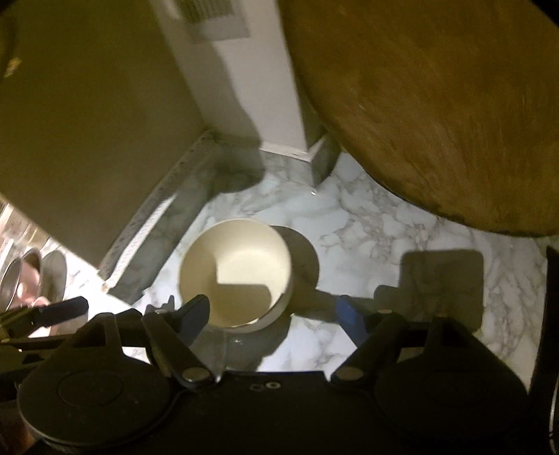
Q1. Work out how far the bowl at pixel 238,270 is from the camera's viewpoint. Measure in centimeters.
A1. Approximately 28 centimeters.

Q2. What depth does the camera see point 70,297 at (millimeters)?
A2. I'd estimate 337 millimeters.

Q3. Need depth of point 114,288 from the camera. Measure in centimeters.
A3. Looks like 26 centimeters.

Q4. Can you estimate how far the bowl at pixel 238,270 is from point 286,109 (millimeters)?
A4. 188 millimeters or so.

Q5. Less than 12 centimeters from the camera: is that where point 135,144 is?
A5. no

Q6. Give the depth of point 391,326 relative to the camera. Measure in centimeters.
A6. Its depth is about 8 centimeters.

